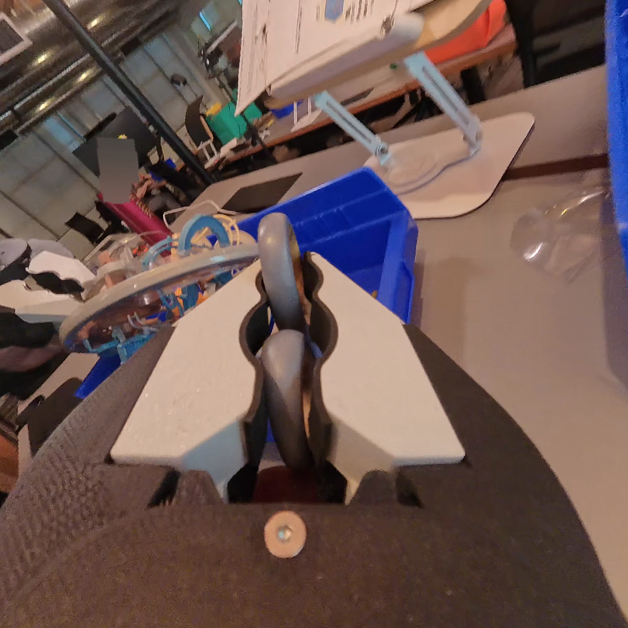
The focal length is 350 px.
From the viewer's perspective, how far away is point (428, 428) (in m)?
0.072

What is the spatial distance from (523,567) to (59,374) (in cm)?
87.2

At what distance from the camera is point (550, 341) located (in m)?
0.232

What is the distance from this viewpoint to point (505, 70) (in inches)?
103.38

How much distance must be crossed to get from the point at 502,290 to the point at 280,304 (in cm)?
22.2

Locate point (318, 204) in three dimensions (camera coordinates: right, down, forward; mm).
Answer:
(3, -104, 326)

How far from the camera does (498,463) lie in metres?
0.067

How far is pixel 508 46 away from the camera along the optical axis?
1.286 m

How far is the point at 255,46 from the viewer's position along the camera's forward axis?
441 millimetres

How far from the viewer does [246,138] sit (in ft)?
9.489

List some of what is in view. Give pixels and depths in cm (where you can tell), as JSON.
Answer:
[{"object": "toy", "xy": [152, 280], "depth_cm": 21.4}, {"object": "clear shell", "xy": [560, 230]}]

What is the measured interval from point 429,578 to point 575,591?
0.021 metres

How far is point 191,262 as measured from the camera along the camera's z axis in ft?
0.714

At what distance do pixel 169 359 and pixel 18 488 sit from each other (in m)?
0.034

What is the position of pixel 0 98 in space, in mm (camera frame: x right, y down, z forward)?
(-4244, -2916, 4260)
